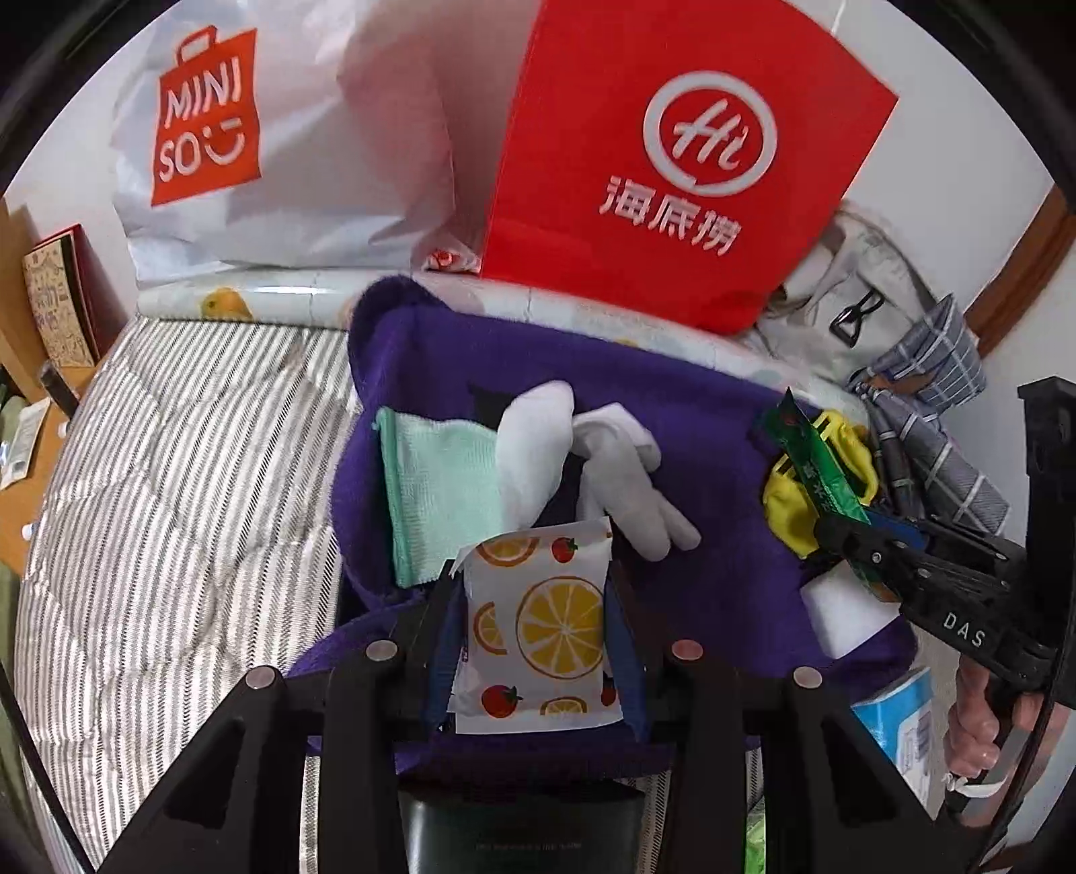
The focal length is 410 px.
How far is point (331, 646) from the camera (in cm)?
11.6
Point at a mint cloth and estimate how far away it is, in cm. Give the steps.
Position in the image: (438, 465)
Edges: (387, 498), (496, 483)
Apparent span = sqrt((496 - 387)**2 + (498 - 483)**2) = 110 px
True span ~ 4.4 cm
Distance from the camera = focal length * true span / apparent span = 410 * 4.4 / 110 = 16.4 cm
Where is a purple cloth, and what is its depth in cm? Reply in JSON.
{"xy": [420, 359], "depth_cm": 19.4}
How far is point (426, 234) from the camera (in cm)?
23.2
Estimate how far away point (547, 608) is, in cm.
10.4
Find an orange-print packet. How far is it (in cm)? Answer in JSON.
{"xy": [536, 669], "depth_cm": 10.3}
